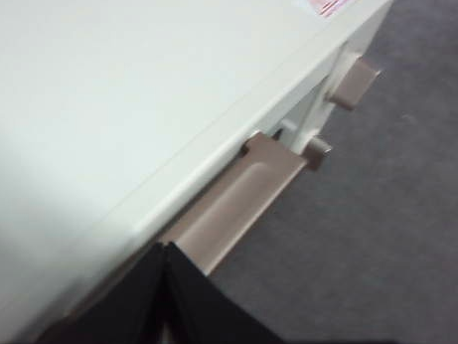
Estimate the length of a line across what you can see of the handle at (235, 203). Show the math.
Actual size ≈ 2.3 cm
Opposite edges: (214, 185), (255, 221)
Size in pixels = √((255 − 214)² + (221 − 185)²) = 55 px
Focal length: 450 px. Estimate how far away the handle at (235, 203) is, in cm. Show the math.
Distance = focal length × actual size / size in pixels = 450 × 2.3 / 55 = 18.8 cm
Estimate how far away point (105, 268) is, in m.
0.159
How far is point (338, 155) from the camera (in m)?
0.463
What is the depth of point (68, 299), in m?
0.152
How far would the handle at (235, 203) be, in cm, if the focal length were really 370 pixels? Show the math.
Distance = focal length × actual size / size in pixels = 370 × 2.3 / 55 = 15.5 cm
